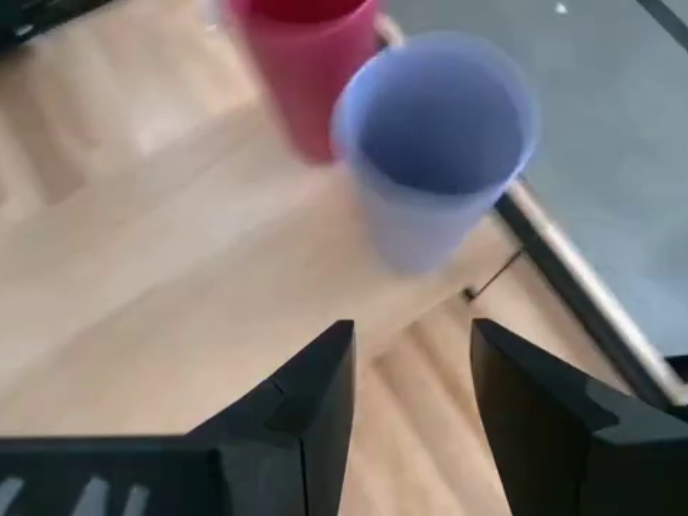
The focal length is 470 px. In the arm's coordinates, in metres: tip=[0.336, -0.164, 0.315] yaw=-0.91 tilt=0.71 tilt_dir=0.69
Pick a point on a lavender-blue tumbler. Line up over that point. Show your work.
Lavender-blue tumbler: pixel (435, 144)
Going straight down, the gripper lands at: (393, 405)
Error right in the picture ≈ 0.017 m
Error up in the picture ≈ 0.113 m
Picture right, in the arm's axes = (cos(yaw), sin(yaw)) = (cos(-0.91), sin(-0.91)) = (0.614, -0.790)
Picture up, in the arm's axes = (-sin(yaw), cos(yaw)) = (0.790, 0.614)
Move = error right · picture right + error up · picture up = 0.017 · (0.614, -0.790) + 0.113 · (0.790, 0.614) = (0.100, 0.056) m
Goal = tip + move = (0.336, -0.164) + (0.100, 0.056) = (0.436, -0.108) m
Length of the move = √(0.100² + 0.056²) = 0.115 m
Lined up already (within 0.02 m)? 0.115 ≥ 0.02, so no
